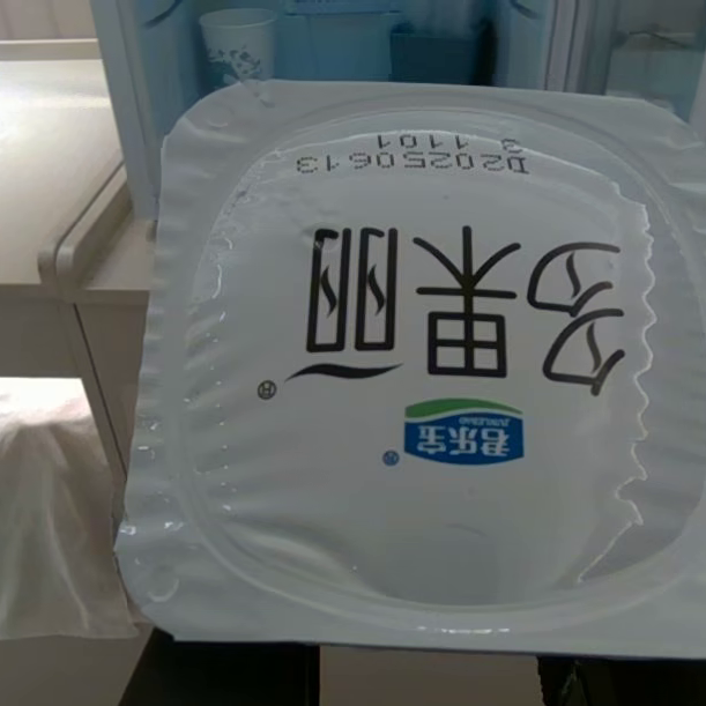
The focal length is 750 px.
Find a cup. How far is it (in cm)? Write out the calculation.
Position in the image: (233, 50)
Edge pixels: (205, 51), (272, 39)
Apparent size = √((272 - 205)² + (51 - 39)²) = 68 px
Physical size ≈ 6.4 cm
Distance = focal length × physical size / apparent size = 750 × 6.4 / 68 = 70.6 cm
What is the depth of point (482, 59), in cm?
70.3
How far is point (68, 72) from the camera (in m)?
1.098
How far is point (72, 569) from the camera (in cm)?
93.8
